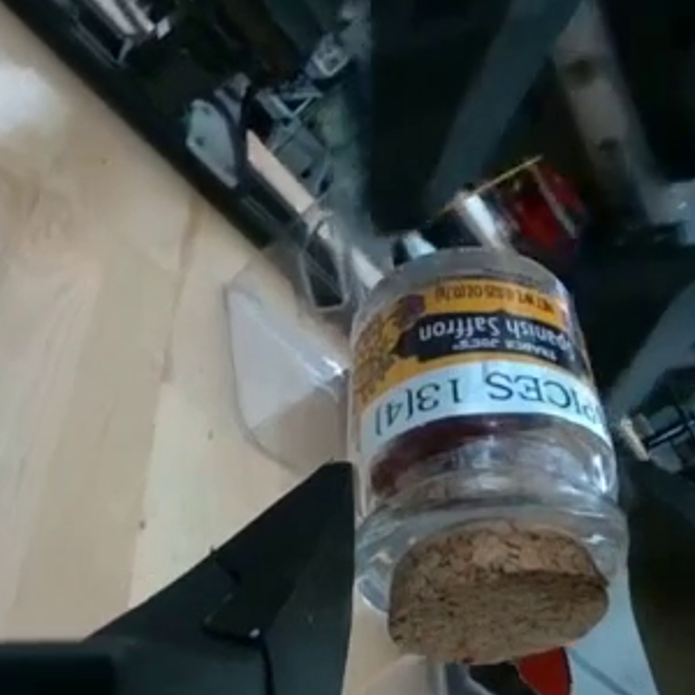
<question>If you ran np.fliplr on the photo, which side would the jar appear on, left or right?</question>
<answer>Left</answer>
<question>If the photo were a map with north at the top, would the cork be north of the jar?</question>
<answer>No</answer>
<question>Rotating the picture 90 degrees counterclockwise, which would sit farther right, the jar or the cork?</question>
<answer>The cork</answer>
<question>Were the cork exchanged with an item placed at the very middle of the picture, in which direction, left or right, would the cork be carried?</question>
<answer>Left</answer>
